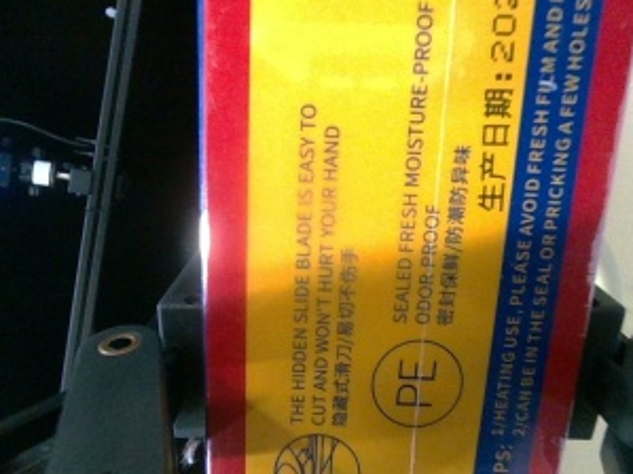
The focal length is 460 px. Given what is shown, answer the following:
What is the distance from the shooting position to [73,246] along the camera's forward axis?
872mm

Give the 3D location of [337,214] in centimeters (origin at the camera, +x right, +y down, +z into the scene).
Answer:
(0.3, -0.3, 6.5)

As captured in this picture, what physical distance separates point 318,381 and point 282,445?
0.01 m

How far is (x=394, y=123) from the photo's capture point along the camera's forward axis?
0.201 ft

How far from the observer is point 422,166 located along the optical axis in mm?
63

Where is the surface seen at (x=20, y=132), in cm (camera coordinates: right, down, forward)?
(-52.2, -18.5, 81.2)

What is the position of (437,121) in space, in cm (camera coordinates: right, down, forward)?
(1.6, -1.5, 6.1)

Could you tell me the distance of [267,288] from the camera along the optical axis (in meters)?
0.07

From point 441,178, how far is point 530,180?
0.01 m

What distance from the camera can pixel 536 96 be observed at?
6.0 centimetres

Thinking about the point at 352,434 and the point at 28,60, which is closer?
the point at 352,434

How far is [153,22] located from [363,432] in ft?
3.06

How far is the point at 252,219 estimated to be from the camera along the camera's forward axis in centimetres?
6.6

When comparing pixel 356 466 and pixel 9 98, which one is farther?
pixel 9 98

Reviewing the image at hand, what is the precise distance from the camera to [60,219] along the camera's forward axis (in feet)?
2.82

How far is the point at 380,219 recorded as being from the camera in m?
0.06

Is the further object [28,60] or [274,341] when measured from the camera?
[28,60]

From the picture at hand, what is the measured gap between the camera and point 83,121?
84.5cm
